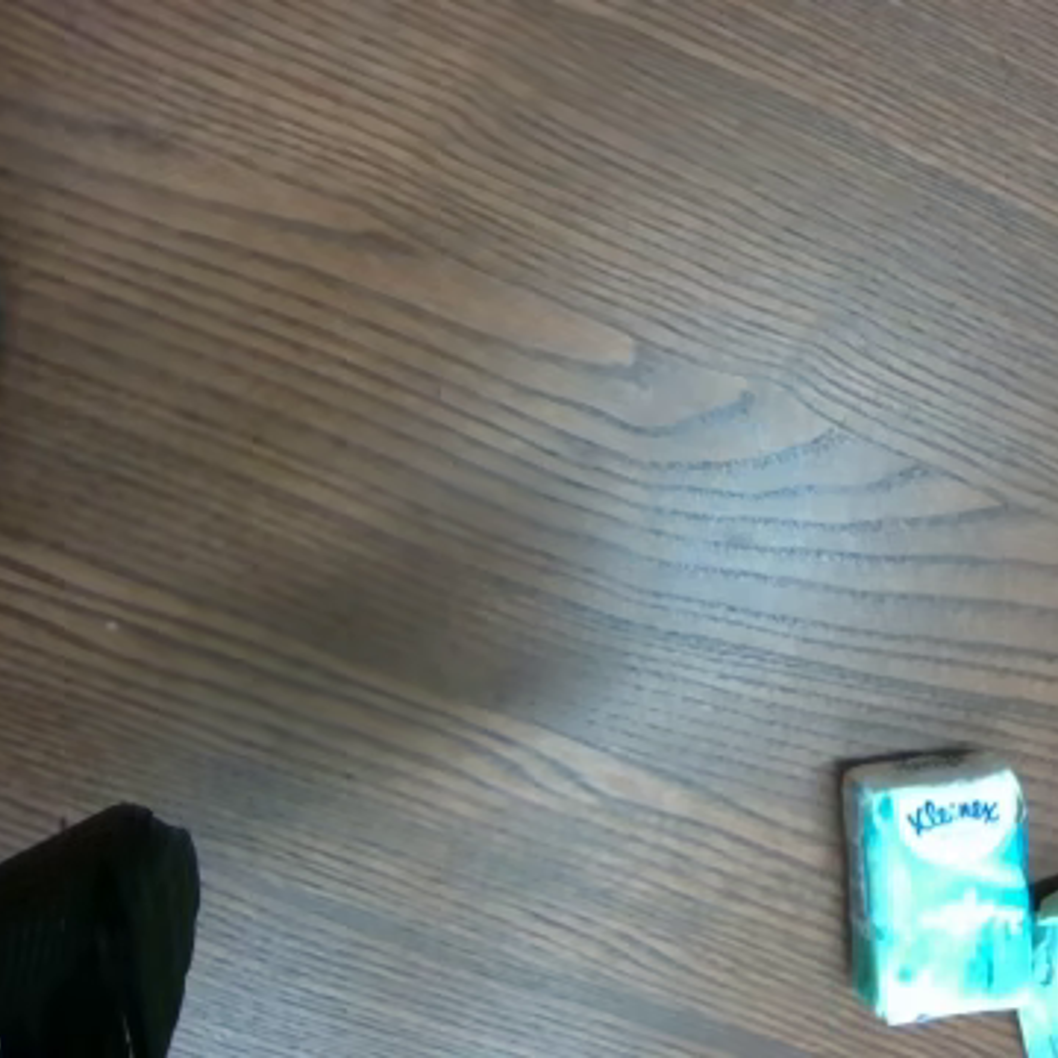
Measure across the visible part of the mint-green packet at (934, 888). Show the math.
True size ≈ 5.2 cm
Endpoints: (852, 893), (1028, 884)
Size in pixels = √((1028 − 852)² + (893 − 884)²) = 176 px
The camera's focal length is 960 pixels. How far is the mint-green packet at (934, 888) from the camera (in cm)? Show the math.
Depth = focal length × true size ÷ size in pixels = 960 × 5.2 ÷ 176 = 28.4 cm
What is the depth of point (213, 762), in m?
0.283
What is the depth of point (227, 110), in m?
0.273
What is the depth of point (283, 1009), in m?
0.290
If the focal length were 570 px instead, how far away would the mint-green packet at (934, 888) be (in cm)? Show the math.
Depth = focal length × true size ÷ size in pixels = 570 × 5.2 ÷ 176 = 16.8 cm
